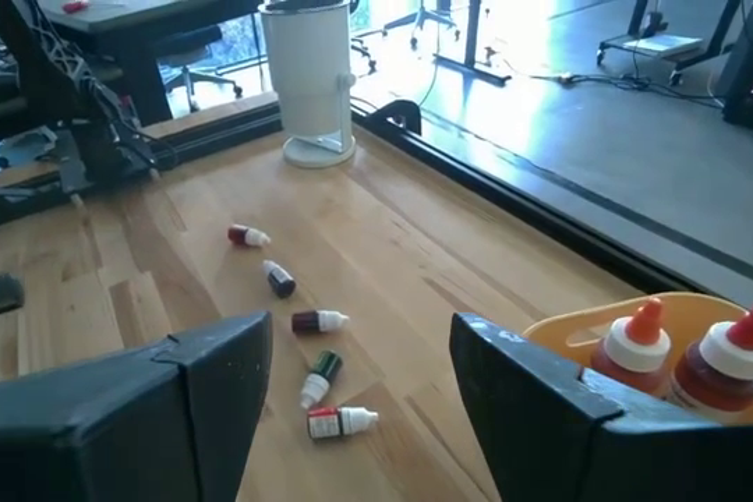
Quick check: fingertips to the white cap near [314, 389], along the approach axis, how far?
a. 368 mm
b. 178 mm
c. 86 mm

b

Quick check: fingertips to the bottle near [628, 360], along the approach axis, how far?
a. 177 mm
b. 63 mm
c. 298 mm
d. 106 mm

d

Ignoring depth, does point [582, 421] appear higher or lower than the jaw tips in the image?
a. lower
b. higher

a

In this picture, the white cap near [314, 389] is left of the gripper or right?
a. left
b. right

a

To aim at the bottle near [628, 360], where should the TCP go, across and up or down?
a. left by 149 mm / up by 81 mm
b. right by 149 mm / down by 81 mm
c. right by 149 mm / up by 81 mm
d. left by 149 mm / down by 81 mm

b

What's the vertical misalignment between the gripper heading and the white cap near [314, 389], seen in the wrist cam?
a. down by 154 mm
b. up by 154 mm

a

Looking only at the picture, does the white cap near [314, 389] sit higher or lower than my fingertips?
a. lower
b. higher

a

